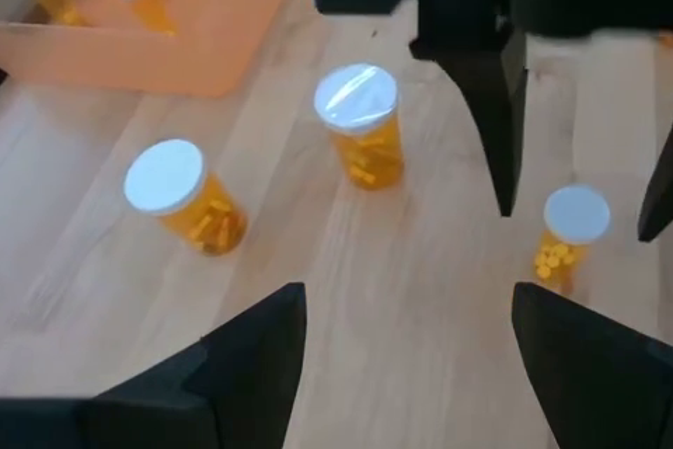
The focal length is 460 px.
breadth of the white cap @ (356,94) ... 4.5 centimetres
